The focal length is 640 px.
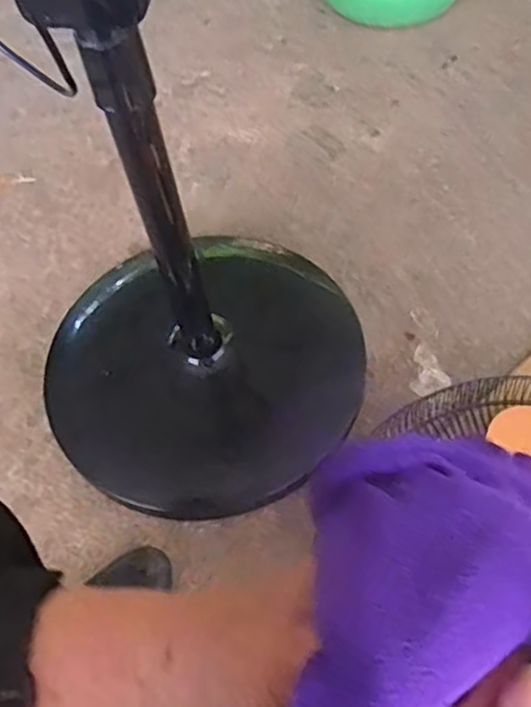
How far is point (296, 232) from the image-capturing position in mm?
1039

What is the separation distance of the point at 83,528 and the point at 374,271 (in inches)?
21.34

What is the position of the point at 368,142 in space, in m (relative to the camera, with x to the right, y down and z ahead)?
(0.183, -0.373, 1.128)

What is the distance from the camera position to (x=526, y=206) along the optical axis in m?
1.006

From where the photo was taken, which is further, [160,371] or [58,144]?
[58,144]

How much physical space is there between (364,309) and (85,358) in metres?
0.432

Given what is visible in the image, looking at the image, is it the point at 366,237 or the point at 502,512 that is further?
the point at 366,237

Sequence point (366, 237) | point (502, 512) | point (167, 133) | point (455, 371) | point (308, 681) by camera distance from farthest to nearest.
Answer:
point (167, 133)
point (366, 237)
point (455, 371)
point (502, 512)
point (308, 681)

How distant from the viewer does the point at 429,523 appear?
0.207 meters

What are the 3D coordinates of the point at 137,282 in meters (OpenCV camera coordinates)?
(-0.196, -0.109, 1.017)

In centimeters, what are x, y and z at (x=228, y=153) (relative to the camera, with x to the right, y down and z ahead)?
(-6.3, -35.0, 113.4)

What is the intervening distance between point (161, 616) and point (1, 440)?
2.344 ft

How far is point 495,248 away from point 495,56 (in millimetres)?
494

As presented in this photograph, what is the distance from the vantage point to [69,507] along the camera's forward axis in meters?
0.824

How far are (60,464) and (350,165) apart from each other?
0.669 m

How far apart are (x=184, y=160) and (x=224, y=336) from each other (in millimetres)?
424

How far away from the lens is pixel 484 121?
112.1 centimetres

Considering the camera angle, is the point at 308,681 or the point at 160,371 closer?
the point at 308,681

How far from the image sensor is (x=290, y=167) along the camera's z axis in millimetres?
1114

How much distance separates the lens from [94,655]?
23.9 centimetres

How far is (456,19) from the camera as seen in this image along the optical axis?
1279 millimetres

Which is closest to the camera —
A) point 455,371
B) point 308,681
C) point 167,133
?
point 308,681

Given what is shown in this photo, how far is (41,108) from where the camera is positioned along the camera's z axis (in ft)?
4.086
